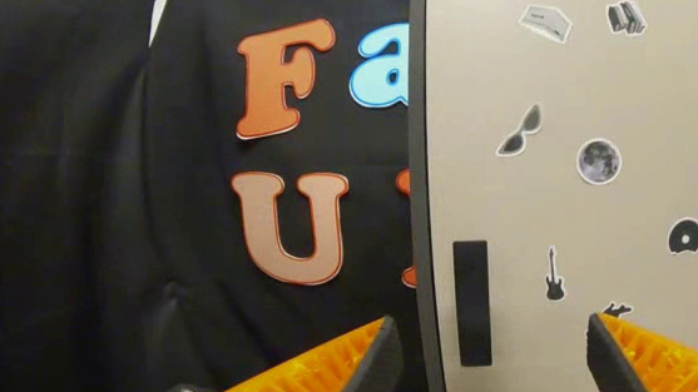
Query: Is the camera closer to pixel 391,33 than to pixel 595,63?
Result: no
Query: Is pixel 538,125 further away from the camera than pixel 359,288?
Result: no
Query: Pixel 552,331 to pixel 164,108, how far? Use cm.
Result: 104.6
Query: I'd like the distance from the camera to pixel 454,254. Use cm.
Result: 34.1
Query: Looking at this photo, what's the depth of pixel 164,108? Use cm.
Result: 101.1
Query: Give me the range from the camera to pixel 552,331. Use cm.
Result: 34.3
